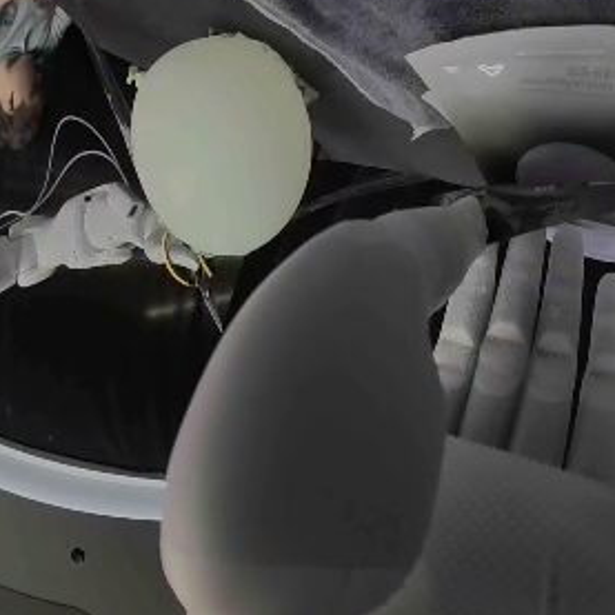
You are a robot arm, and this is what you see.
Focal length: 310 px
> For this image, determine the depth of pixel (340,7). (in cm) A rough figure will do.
14
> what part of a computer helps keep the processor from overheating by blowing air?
the cooling fan
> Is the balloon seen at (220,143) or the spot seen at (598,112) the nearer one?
spot seen at (598,112)
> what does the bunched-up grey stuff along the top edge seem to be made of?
soft fabric
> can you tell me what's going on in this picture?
a close-up view past a big grey robotic-looking hand shows a pale rounded shape, a white mechanical hand by a small tool, and part of a person in the corner.
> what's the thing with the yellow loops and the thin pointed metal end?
it looks like a pair of scissors.
